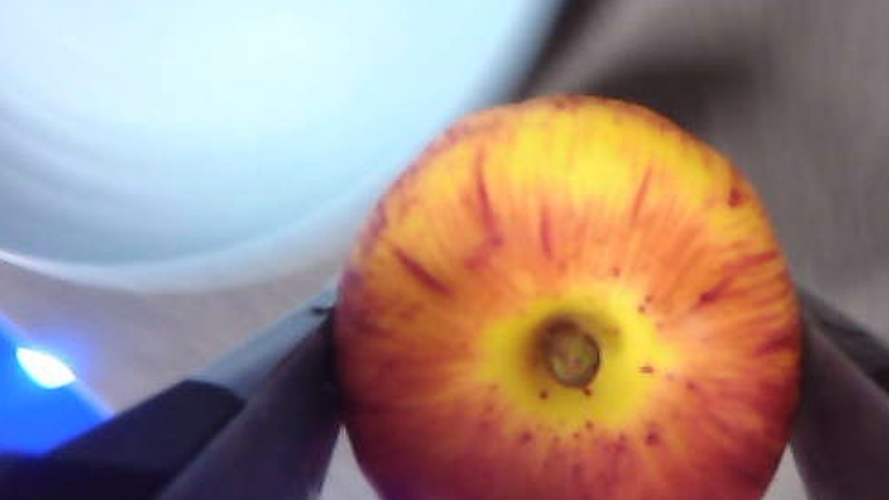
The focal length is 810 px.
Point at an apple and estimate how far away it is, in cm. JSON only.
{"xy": [569, 331], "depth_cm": 10.5}
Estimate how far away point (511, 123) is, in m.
0.108
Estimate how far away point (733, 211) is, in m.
0.105
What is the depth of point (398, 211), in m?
0.107
